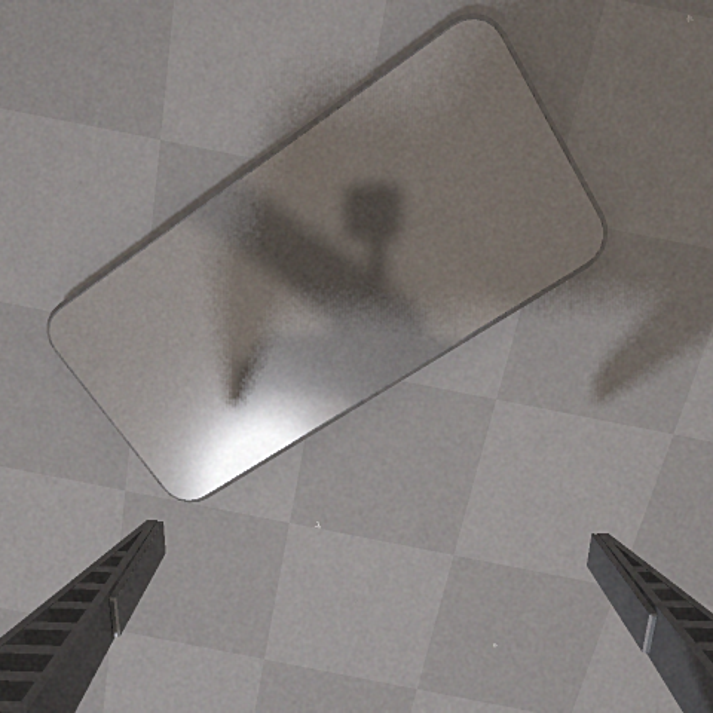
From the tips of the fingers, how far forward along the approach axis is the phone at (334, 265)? ~4.4 cm
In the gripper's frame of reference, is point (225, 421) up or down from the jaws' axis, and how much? Up: 1.4 cm
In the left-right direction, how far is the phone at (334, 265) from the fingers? Left: 1.1 cm
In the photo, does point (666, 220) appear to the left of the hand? No
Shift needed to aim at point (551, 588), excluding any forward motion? Right: 6.4 cm, down: 4.9 cm
